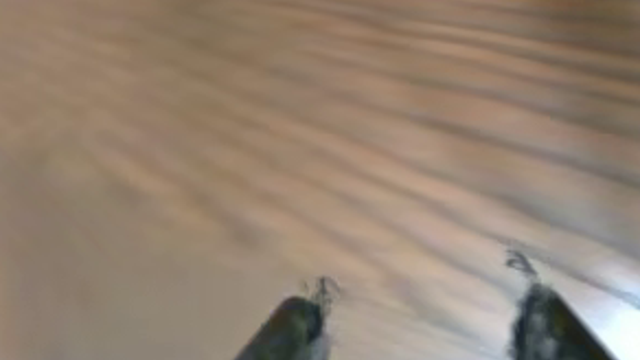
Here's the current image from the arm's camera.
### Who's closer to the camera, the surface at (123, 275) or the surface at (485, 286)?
The surface at (485, 286).

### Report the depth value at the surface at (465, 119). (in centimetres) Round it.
21 cm.

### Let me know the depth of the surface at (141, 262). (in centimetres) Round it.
34 cm.

